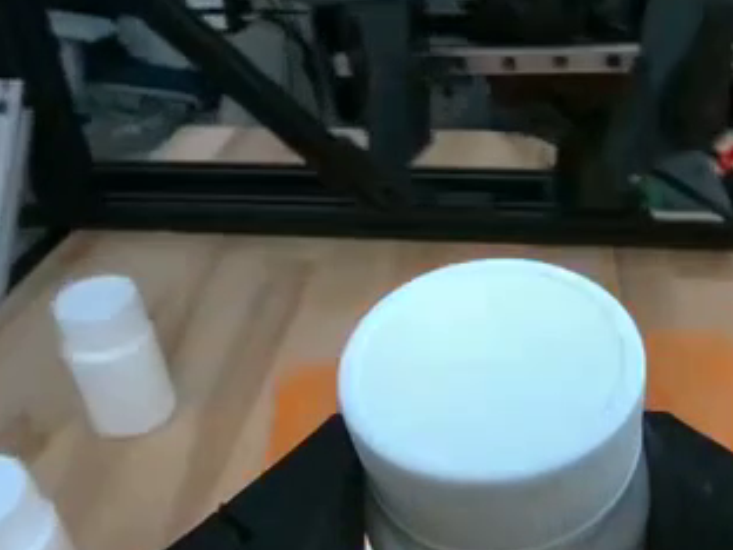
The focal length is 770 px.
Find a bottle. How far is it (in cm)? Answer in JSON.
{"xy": [111, 349], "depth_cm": 33.7}
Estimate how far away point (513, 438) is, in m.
0.09
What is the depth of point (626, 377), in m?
0.10
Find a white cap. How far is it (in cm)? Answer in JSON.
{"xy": [492, 372], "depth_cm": 10.3}
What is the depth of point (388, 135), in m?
0.28
